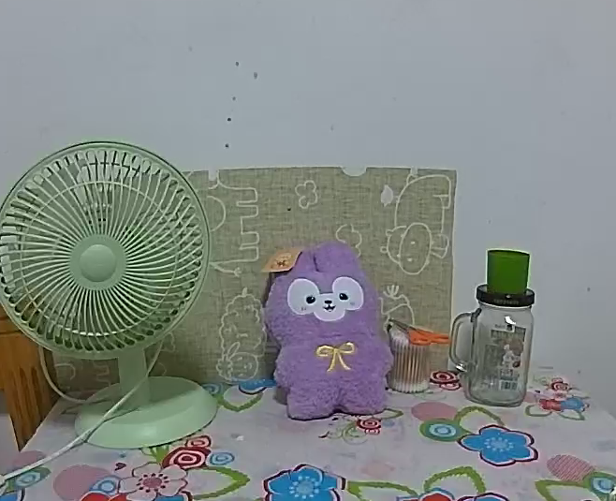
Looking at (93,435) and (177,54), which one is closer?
(93,435)

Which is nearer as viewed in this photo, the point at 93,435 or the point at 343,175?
the point at 93,435

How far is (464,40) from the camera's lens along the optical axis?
0.74 metres

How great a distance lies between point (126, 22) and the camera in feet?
2.29

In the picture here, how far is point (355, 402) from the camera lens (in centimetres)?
64.4

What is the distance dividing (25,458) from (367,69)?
62.8 cm

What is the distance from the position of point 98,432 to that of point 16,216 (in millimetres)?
259

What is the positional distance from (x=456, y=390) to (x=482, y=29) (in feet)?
1.65

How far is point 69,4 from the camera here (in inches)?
26.98

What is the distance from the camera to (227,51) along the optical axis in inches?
28.34

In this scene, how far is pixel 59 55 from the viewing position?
2.277 ft

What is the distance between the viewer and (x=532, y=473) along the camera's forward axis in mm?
500

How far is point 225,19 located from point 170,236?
1.128ft

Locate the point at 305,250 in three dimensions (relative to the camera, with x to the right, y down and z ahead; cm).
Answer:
(-0.3, 0.0, 74.2)

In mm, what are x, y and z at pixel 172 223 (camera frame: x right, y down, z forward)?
(-126, -29, 535)

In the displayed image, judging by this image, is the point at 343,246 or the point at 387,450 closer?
the point at 387,450

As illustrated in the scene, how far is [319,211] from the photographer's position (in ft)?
2.49

